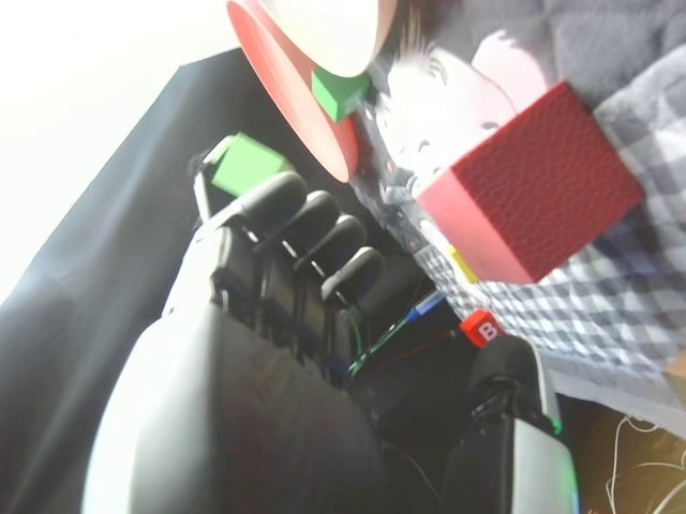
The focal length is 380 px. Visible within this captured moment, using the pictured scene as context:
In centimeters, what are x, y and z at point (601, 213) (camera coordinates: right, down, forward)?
(6.7, -2.1, 9.6)

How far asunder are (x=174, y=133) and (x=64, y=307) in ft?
0.986

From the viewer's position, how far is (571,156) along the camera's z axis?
0.311ft

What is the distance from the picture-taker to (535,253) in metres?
0.097

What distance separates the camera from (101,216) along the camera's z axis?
525mm

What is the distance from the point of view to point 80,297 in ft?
1.715

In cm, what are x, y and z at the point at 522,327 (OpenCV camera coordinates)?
(13.9, 2.9, 30.0)

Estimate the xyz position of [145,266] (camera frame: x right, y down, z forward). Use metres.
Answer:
(-0.298, -0.037, 0.530)

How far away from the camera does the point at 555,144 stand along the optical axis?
0.095 metres

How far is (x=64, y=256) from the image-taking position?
0.521m

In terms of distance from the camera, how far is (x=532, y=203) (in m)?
0.096

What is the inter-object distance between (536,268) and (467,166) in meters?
0.032

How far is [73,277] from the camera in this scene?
1.714 ft

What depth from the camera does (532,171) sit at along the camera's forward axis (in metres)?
0.095
